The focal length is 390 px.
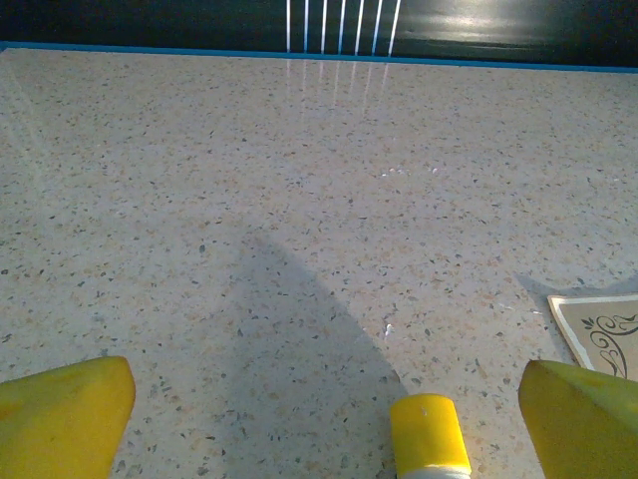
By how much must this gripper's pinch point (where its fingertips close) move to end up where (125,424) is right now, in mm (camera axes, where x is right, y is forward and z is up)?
(-48, 0, -11)

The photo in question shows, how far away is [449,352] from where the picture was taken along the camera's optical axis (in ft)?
0.595

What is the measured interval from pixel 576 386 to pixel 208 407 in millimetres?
134

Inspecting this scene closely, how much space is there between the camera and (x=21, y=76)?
0.332 m

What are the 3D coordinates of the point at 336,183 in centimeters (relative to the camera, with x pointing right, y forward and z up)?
(1.2, 25.9, 3.7)

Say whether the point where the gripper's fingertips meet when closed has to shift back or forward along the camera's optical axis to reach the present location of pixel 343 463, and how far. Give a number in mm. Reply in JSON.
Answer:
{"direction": "forward", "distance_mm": 55}

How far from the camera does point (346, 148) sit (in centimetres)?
28.6

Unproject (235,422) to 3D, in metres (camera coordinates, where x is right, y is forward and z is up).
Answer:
(-0.034, 0.156, -0.074)

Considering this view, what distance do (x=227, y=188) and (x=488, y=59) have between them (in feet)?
1.155

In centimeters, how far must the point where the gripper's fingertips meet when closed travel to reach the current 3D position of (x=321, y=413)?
7.7

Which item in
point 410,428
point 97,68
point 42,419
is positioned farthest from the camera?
point 97,68

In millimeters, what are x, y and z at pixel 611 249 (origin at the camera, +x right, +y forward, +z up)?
(177, 232, -7)

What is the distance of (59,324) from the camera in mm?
179

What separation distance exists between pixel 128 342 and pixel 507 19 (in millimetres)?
460

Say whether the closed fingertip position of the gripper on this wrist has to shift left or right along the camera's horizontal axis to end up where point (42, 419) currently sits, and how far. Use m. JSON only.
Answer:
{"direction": "left", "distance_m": 0.050}

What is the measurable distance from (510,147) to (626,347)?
16.8 centimetres

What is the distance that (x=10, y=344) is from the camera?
0.564 feet

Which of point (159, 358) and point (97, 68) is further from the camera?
point (97, 68)

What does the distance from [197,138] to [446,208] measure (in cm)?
18.3

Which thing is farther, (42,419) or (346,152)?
(346,152)

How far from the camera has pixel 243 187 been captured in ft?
0.823

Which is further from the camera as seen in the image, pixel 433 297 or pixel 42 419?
pixel 433 297

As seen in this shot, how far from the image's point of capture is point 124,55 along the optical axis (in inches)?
14.54

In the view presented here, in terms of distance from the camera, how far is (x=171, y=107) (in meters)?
0.311

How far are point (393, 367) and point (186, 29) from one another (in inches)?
15.58

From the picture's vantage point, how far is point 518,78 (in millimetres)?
381

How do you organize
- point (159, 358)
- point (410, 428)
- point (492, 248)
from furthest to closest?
point (492, 248) > point (159, 358) > point (410, 428)
